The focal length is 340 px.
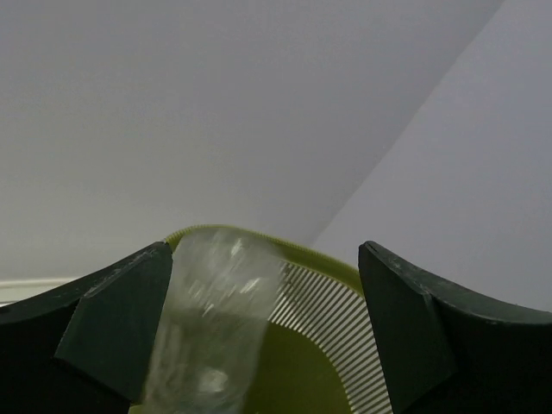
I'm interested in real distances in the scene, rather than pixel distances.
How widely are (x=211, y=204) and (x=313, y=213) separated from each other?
8.29 inches

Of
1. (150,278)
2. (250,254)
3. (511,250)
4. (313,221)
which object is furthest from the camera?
(313,221)

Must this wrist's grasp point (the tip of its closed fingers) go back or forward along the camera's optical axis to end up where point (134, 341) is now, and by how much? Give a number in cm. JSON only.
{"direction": "back", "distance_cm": 3.8}

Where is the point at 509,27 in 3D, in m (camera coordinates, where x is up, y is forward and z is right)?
(0.251, 0.454, 0.313)

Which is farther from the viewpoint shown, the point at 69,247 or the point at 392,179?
the point at 392,179

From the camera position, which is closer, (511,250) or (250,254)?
(250,254)

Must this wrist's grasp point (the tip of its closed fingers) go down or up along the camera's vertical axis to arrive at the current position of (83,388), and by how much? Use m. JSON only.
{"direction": "down", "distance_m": 0.028}

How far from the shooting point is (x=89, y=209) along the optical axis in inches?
17.14

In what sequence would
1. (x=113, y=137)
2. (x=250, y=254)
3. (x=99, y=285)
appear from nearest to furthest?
1. (x=99, y=285)
2. (x=250, y=254)
3. (x=113, y=137)

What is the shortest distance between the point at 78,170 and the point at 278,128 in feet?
0.828

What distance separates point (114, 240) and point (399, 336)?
477 mm

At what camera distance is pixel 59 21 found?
0.933 feet

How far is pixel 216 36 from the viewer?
13.60 inches

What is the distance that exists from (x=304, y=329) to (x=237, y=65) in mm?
294

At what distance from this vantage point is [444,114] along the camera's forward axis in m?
0.510

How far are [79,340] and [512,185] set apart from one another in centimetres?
50.0

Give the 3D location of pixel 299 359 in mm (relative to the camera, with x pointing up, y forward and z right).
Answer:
(-151, 345, 22)

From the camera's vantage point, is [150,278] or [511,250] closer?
[150,278]

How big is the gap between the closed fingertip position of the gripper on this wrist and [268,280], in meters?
0.174

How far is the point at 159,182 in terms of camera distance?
45.0 cm

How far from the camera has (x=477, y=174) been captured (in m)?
0.466

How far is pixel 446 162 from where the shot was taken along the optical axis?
501 millimetres

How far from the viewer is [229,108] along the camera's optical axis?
0.411 metres

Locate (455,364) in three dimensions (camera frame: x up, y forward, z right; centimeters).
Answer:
(-3.2, 7.0, 3.7)

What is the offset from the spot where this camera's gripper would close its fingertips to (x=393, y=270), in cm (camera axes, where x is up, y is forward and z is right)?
(-0.2, -4.2, 4.2)

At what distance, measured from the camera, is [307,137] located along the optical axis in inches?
19.53

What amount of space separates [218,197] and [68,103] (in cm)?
23.3
